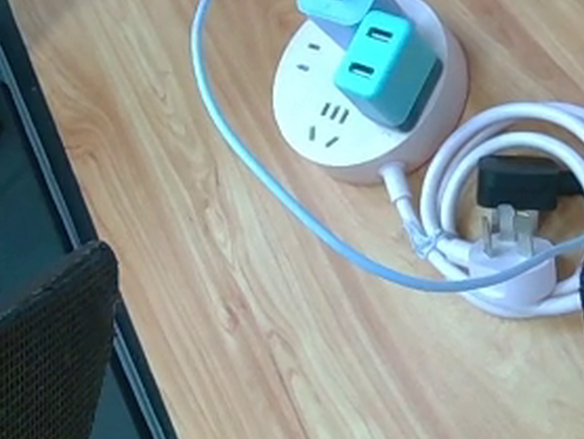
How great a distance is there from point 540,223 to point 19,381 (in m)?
0.294

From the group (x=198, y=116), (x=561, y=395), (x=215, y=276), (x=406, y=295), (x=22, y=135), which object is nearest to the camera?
(x=561, y=395)

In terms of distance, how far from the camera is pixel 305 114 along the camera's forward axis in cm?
42.0

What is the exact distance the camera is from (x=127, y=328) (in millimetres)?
488

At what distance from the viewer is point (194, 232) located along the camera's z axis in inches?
18.75

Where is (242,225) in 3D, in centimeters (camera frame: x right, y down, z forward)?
(-2.7, 0.3, 45.9)

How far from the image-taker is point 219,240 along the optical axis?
0.465m

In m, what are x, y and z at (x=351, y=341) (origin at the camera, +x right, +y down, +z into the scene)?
(0.030, 0.059, 0.402)

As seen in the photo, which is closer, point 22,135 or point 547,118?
point 547,118

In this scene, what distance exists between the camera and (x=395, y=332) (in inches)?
15.36

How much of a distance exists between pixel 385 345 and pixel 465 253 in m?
0.065

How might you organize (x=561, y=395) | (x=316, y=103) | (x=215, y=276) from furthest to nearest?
(x=215, y=276) > (x=316, y=103) > (x=561, y=395)

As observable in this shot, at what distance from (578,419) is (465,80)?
0.170 meters

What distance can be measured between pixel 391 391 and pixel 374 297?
0.152 ft

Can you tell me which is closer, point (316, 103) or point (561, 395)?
point (561, 395)

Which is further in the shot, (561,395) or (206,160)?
(206,160)

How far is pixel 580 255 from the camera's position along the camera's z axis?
0.348 metres

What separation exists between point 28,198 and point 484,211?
31.9 centimetres

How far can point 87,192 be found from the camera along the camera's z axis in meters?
0.535

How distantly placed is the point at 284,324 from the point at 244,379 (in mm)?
35

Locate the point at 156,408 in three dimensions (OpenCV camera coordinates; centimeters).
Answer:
(-7.3, 10.3, 46.0)

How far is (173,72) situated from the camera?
0.525 m

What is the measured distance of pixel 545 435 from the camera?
13.41 inches
